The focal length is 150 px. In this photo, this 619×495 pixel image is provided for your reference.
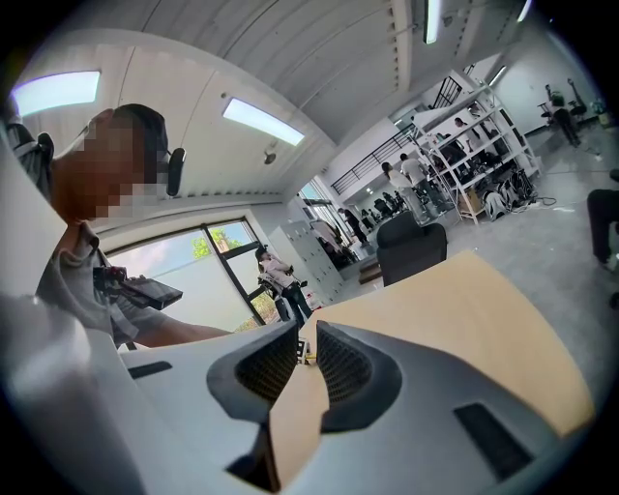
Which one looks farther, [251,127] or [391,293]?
[251,127]

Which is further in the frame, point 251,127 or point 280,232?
point 280,232

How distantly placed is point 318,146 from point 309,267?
2486mm

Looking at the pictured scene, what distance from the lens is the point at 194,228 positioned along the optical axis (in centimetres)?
213.2

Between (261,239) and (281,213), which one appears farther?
(281,213)

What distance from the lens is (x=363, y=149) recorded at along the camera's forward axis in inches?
178.08

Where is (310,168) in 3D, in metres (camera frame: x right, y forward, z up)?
(0.032, 3.125, 1.839)

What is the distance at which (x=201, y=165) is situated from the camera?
1.56 meters

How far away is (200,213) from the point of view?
201.7cm

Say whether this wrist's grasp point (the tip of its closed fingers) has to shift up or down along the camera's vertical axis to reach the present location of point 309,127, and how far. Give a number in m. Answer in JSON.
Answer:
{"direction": "up", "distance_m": 1.911}

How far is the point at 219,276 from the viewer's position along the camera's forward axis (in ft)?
7.06

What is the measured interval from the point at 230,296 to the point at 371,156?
5757 millimetres

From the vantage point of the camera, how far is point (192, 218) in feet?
6.28

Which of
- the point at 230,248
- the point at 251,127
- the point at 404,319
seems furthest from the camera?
the point at 230,248

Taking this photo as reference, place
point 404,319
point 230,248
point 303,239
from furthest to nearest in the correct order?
point 303,239
point 230,248
point 404,319

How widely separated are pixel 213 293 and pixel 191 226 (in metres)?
1.19

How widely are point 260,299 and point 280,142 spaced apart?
2692 millimetres

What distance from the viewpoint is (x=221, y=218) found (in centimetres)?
254.2

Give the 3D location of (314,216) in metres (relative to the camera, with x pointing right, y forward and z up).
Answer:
(0.160, 4.394, 0.987)

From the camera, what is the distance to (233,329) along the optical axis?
1934 millimetres

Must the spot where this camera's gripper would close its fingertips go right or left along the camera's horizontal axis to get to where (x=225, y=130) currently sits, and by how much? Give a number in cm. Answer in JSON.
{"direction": "left", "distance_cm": 99.5}

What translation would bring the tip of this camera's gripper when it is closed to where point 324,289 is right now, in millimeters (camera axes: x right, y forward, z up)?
(286, 2561, -719)

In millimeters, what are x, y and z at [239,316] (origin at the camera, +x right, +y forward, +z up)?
(-1125, 2092, -1096)

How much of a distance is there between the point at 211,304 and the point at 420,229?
256.5 centimetres

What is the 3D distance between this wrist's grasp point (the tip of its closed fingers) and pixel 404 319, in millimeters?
564

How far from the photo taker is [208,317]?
1.75 metres

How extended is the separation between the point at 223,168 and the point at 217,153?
338 mm
